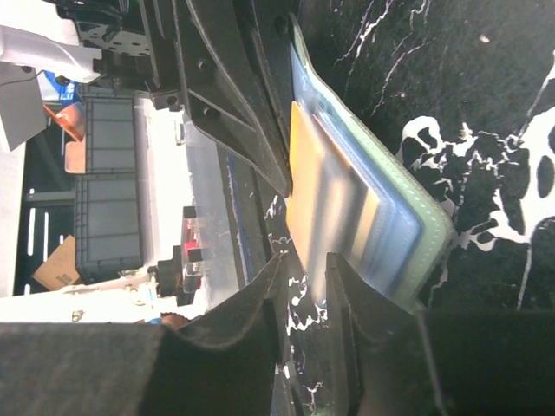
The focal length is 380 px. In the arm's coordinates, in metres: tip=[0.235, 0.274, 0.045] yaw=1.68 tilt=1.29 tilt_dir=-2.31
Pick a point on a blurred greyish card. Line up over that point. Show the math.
Blurred greyish card: pixel (338, 208)
Where the gripper would land: (379, 253)
Gap right in the picture ≈ 0.008 m (measured parallel to the ground, though from here the point appears left of the landing spot)
Gap up in the picture ≈ 0.021 m
Picture right, in the arm's axes = (cos(yaw), sin(yaw)) = (cos(1.68), sin(1.68)) = (-0.109, 0.994)
Picture up, in the arm's axes = (-sin(yaw), cos(yaw)) = (-0.994, -0.109)
Move = gap right × picture right + gap up × picture up = 0.008 × (-0.109, 0.994) + 0.021 × (-0.994, -0.109) = (-0.022, 0.006) m
New position = tip + move = (0.235, 0.274) + (-0.022, 0.006) = (0.213, 0.280) m
Length of the move = √((-0.022)² + 0.006²) = 0.023 m
Lined up before the move (within 0.02 m)? 0.023 ≥ 0.02, so no
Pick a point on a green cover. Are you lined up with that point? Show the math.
Green cover: pixel (431, 238)
Where the gripper would land: (379, 253)
Gap right in the picture ≈ 0.047 m
Gap up in the picture ≈ 0.013 m
Picture right, in the arm's axes = (cos(yaw), sin(yaw)) = (cos(1.68), sin(1.68)) = (-0.109, 0.994)
Picture up, in the arm's axes = (-sin(yaw), cos(yaw)) = (-0.994, -0.109)
Move = gap right × picture right + gap up × picture up = 0.047 × (-0.109, 0.994) + 0.013 × (-0.994, -0.109) = (-0.018, 0.045) m
New position = tip + move = (0.235, 0.274) + (-0.018, 0.045) = (0.217, 0.319) m
Length of the move = √((-0.018)² + 0.045²) = 0.048 m
Lined up (within 0.02 m)? 0.048 ≥ 0.02, so no
